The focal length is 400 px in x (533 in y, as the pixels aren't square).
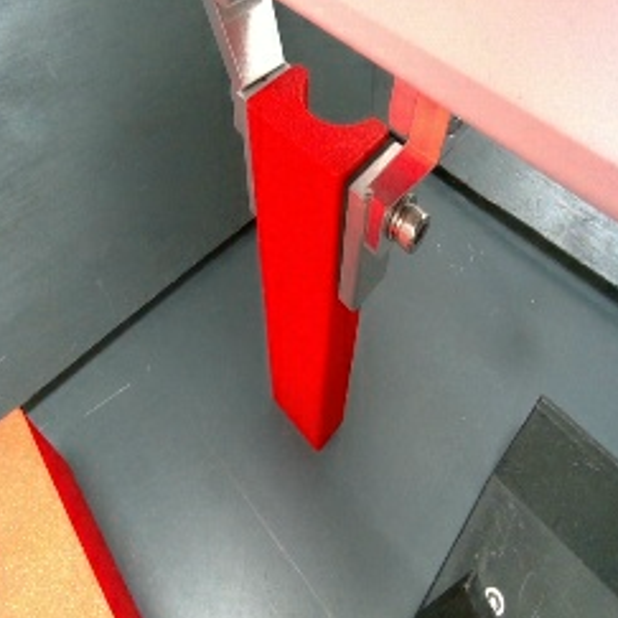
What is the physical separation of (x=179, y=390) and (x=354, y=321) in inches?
4.98

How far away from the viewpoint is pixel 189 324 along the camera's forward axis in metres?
0.26

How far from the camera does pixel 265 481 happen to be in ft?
0.71

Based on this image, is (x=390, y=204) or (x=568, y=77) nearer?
(x=568, y=77)

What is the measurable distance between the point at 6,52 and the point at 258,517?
0.782ft

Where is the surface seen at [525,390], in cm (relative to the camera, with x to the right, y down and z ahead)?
(13.4, 3.8, 24.9)

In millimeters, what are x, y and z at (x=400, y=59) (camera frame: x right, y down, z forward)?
(17, -34, 73)

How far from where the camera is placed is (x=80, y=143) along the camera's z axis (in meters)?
0.24

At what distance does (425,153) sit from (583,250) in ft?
0.81

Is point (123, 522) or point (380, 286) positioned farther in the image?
point (380, 286)

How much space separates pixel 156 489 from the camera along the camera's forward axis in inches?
8.35

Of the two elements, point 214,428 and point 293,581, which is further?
point 214,428

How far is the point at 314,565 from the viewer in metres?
0.20

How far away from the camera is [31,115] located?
0.729 feet

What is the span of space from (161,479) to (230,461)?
0.125ft

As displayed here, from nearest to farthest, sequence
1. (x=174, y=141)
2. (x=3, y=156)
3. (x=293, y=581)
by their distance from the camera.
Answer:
(x=293, y=581), (x=3, y=156), (x=174, y=141)

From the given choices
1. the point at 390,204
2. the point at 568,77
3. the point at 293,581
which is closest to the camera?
the point at 568,77

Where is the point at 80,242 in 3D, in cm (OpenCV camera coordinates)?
(-14.1, -3.0, 23.8)

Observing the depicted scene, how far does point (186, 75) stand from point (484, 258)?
0.24m

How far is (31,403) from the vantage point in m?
0.23

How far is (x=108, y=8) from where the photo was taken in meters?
0.24

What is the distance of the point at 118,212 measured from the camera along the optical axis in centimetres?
24.9

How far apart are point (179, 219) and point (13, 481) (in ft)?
0.50
